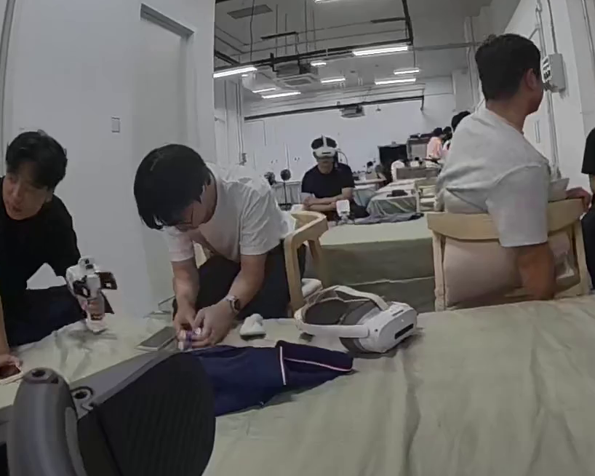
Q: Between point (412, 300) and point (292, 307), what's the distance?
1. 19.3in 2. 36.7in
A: 2
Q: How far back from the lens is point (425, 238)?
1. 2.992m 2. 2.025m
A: 2
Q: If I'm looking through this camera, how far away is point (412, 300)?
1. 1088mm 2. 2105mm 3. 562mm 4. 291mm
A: 2
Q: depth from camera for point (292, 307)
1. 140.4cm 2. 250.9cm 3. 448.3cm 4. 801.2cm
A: 1
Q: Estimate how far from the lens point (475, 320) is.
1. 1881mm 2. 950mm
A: 2
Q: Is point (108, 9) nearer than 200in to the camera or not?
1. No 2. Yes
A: 2
